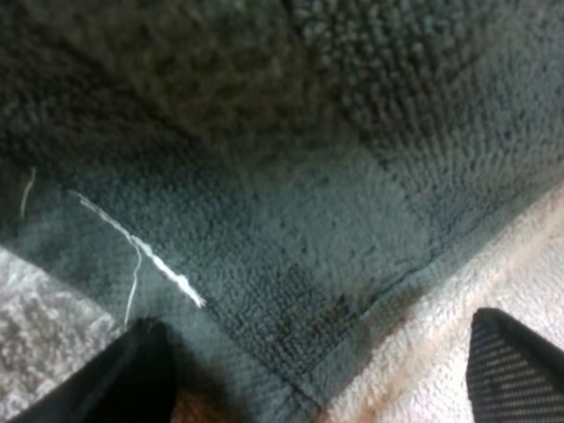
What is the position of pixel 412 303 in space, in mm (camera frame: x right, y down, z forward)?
(31, 21, 139)

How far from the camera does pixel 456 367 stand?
0.487 ft

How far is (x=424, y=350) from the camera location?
5.66 inches

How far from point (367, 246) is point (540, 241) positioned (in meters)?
0.066

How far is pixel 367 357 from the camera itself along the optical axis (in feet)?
0.443

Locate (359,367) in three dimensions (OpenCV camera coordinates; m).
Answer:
(0.017, 0.036, 0.134)

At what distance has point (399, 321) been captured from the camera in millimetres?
138

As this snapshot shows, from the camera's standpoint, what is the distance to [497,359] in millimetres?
91

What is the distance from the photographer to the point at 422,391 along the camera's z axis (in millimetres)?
144

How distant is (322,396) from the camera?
0.424 ft

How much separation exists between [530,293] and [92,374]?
129 millimetres

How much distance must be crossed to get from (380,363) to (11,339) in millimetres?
84

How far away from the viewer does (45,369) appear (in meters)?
0.103

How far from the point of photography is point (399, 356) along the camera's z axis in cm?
14.0

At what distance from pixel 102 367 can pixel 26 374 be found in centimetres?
3.2

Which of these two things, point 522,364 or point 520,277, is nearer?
point 522,364

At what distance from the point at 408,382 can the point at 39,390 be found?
89 mm

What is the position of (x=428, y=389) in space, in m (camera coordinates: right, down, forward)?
(0.036, 0.045, 0.145)
